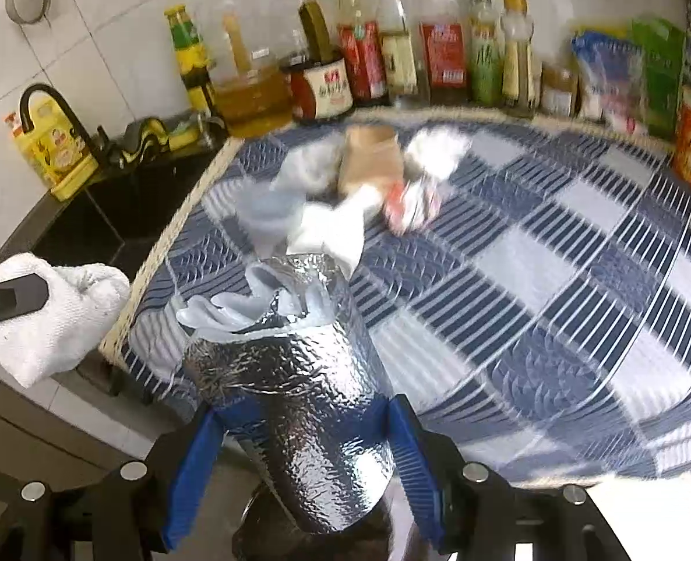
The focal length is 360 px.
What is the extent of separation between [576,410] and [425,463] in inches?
8.17

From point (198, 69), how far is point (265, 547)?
81.3 cm

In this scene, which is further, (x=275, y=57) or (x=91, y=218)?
(x=91, y=218)

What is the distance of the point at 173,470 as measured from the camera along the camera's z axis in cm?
6.9

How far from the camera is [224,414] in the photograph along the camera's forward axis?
0.095 metres

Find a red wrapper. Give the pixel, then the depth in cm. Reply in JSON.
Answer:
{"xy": [412, 204], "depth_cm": 30.6}

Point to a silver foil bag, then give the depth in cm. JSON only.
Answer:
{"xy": [301, 396], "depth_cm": 9.0}

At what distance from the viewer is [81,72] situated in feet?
1.791

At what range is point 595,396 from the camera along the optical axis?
0.665ft

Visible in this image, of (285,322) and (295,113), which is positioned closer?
(285,322)

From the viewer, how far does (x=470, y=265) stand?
29.4cm

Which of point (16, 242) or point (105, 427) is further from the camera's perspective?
point (105, 427)

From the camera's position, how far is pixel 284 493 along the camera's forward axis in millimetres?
99

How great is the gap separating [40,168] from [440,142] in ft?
2.579

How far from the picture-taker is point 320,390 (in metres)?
0.091

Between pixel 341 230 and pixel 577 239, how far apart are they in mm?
231

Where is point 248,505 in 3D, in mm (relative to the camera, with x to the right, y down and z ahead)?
(-145, 352, 465)

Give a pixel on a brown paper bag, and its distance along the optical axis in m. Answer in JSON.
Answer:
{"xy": [371, 157], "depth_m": 0.298}

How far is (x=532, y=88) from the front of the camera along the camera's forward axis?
0.421 meters

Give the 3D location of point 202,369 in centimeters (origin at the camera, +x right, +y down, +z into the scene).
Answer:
(-3.9, 2.4, 9.1)
